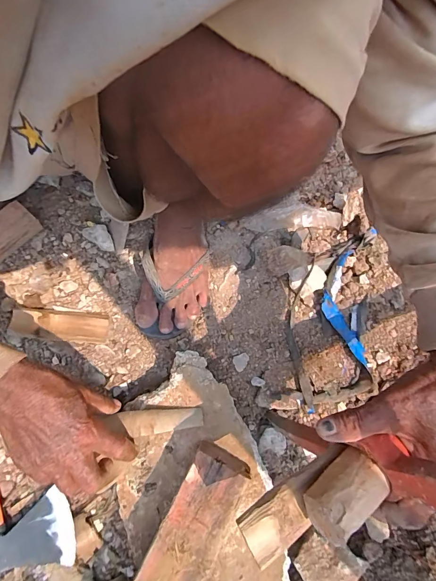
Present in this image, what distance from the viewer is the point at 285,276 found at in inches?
21.77

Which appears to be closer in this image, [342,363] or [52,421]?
[52,421]

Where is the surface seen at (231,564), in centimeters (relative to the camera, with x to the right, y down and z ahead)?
(1.5, 31.4, 38.5)

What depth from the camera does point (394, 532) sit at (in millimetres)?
411

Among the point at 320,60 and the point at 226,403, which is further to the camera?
the point at 226,403

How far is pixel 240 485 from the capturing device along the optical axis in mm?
353

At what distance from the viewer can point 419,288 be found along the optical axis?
287 mm

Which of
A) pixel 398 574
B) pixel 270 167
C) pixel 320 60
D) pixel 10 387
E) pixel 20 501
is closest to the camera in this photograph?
pixel 320 60

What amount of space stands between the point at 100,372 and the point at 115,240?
210 mm

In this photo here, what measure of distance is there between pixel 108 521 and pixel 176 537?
0.14 m

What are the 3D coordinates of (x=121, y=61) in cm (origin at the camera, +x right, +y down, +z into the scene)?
(-2.8, -6.6, 9.7)

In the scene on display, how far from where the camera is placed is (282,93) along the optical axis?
0.384ft

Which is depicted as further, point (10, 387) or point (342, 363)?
point (342, 363)

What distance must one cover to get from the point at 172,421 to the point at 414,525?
0.25m

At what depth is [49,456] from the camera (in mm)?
309

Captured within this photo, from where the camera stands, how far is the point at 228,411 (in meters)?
0.42

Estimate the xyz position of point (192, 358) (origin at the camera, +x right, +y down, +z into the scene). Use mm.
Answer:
(-33, 89, 437)

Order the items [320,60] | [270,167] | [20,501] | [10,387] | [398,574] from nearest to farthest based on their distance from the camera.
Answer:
[320,60] < [270,167] < [10,387] < [398,574] < [20,501]

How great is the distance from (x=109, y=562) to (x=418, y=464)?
1.307 ft

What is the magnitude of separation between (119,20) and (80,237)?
19.45 inches

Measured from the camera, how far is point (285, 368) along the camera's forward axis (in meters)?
0.50

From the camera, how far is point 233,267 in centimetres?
55.9

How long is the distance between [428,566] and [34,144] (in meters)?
0.53
